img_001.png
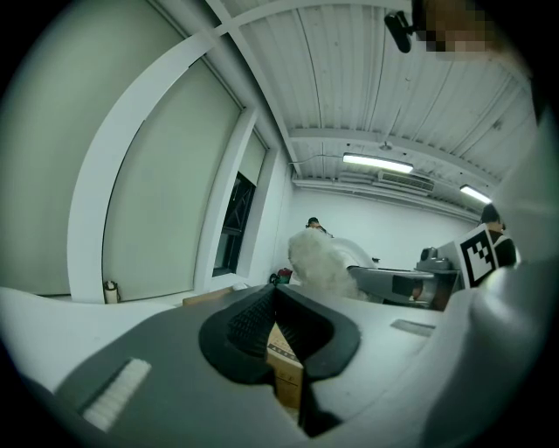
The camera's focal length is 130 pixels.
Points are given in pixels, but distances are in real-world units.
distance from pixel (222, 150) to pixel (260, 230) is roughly 4 ft
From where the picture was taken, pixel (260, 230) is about 7 ft away.
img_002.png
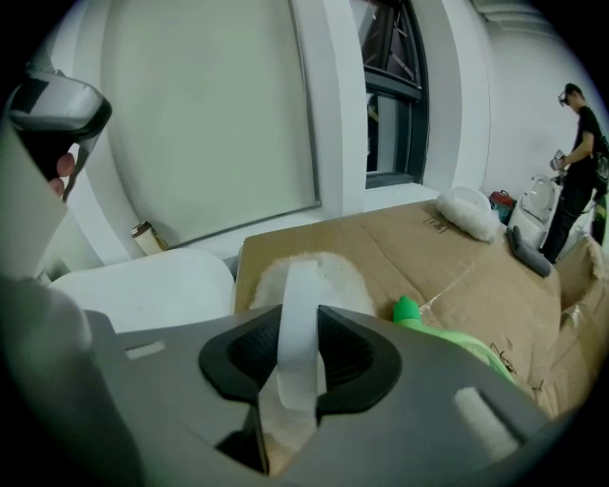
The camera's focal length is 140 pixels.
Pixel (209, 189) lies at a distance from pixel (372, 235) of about 2 ft.
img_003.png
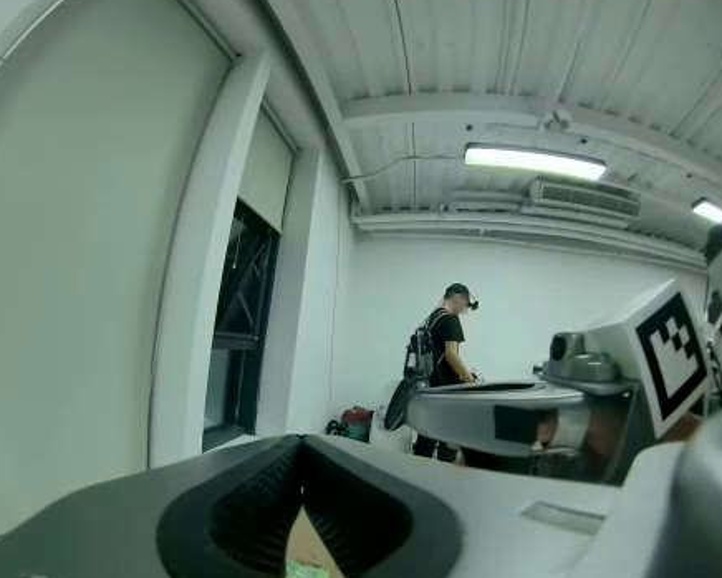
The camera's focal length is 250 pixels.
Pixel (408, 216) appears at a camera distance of 9 ft.
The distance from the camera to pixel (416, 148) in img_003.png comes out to 7 ft.
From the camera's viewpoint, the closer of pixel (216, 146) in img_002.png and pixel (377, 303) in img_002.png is pixel (377, 303) in img_002.png.
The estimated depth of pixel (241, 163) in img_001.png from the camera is 5 ft.
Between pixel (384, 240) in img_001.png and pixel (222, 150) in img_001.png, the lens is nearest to pixel (222, 150) in img_001.png.
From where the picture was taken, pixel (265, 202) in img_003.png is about 5 ft away.
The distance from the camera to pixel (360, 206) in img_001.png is 10 ft.
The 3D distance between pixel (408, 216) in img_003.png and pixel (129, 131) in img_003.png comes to 9 ft.
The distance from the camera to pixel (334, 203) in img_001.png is 11 ft.
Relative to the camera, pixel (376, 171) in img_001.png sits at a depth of 8 ft.
